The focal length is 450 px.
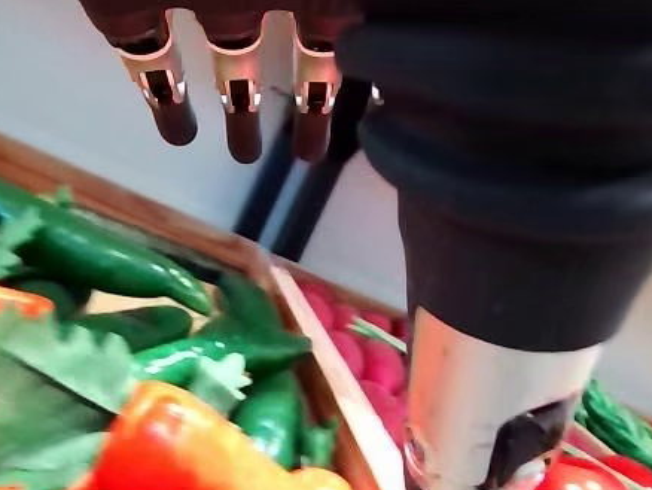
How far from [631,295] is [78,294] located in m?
0.268

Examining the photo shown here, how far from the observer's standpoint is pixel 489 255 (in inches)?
2.69

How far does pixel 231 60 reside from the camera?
156 mm

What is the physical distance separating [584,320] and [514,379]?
1.5cm

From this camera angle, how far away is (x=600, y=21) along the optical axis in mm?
49

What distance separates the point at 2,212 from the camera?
0.837 feet

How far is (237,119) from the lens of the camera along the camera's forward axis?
7.11 inches

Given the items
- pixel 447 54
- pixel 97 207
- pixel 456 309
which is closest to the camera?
pixel 447 54

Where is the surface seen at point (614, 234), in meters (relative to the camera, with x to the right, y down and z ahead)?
(0.036, -0.001, 0.060)

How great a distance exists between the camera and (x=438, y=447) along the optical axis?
92 millimetres

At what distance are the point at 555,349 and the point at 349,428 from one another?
208 millimetres

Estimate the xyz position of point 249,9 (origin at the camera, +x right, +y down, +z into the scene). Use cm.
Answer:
(-1.4, -4.3, 8.3)

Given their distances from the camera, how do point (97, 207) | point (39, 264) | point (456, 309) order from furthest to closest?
1. point (97, 207)
2. point (39, 264)
3. point (456, 309)

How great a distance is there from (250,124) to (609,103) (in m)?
0.151

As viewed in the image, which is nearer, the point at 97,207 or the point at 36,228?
the point at 36,228

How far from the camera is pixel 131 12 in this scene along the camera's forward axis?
0.090 m

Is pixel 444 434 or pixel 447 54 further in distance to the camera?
pixel 444 434

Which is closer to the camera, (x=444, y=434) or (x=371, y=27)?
(x=371, y=27)

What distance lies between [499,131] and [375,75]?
0.018m

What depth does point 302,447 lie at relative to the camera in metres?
0.252

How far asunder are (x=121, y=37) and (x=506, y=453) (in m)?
0.128

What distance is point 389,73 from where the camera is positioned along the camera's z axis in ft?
0.198

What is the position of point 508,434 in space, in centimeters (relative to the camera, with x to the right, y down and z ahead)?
(3.3, 3.5, 8.5)
